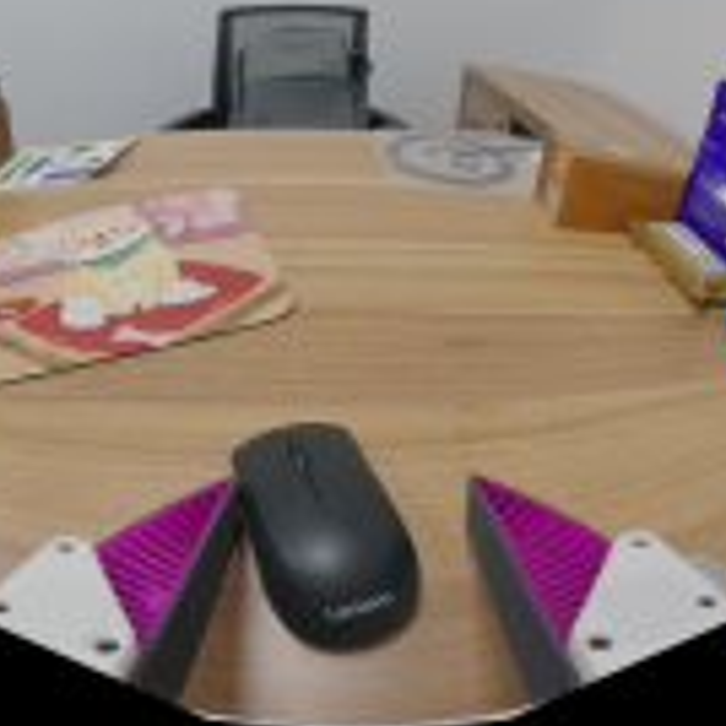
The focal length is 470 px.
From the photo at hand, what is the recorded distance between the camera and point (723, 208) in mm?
379

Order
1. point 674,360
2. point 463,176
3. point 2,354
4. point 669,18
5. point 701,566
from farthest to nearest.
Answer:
point 669,18 > point 463,176 > point 674,360 > point 2,354 > point 701,566

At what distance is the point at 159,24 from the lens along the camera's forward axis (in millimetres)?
1263

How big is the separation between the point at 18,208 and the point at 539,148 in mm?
670

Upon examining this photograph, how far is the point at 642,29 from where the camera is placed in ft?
3.012

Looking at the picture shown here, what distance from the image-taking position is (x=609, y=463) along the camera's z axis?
0.232 metres

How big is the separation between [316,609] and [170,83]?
1.836 m

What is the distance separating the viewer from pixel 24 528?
0.574ft

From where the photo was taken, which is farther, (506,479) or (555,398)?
(555,398)

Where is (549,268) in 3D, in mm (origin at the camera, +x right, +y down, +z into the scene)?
(155, -75, 366)

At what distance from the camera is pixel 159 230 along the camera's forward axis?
36.3cm

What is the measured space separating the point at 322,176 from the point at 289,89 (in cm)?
73.9

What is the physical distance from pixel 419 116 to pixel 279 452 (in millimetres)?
1744

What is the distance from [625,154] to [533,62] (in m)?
1.479

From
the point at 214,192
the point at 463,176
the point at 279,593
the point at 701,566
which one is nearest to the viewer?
the point at 279,593

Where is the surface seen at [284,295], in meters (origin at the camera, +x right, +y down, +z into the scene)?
(-0.052, -0.044, 0.311)

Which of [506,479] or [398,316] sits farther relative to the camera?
[398,316]

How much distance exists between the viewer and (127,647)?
0.068 metres

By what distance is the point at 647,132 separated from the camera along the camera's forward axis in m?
0.816

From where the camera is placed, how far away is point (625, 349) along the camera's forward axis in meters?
0.300

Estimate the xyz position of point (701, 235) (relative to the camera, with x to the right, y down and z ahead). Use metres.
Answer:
(0.375, -0.127, 0.410)

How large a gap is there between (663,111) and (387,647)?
135.3 centimetres

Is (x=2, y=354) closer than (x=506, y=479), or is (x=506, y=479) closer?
(x=506, y=479)
